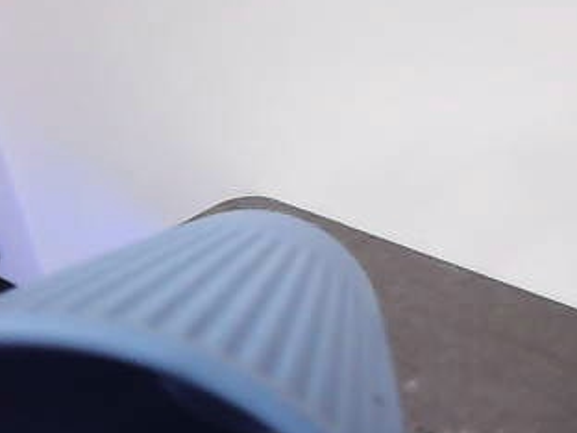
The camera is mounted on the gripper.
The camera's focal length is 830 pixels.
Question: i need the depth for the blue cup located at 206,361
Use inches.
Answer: 3.5 in.

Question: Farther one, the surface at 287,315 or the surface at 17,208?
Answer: The surface at 17,208.

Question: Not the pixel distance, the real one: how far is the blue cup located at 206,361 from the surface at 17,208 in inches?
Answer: 54.0 in.

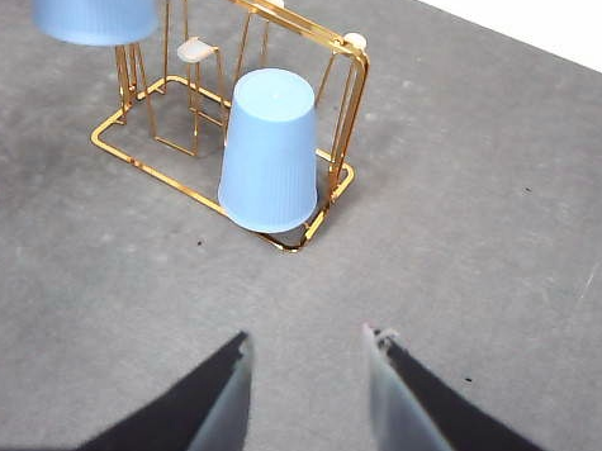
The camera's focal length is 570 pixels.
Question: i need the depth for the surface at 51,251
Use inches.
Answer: 18.1 in.

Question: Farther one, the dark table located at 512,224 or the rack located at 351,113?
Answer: The dark table.

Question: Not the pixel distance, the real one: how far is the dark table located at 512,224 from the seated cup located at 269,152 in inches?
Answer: 11.1 in.

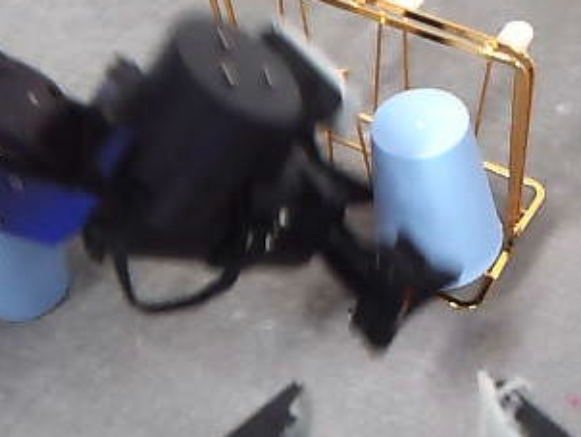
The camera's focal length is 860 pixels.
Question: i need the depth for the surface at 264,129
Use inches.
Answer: 14.5 in.

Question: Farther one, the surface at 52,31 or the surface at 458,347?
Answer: The surface at 52,31.

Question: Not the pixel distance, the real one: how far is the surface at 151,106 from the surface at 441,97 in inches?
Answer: 7.2 in.

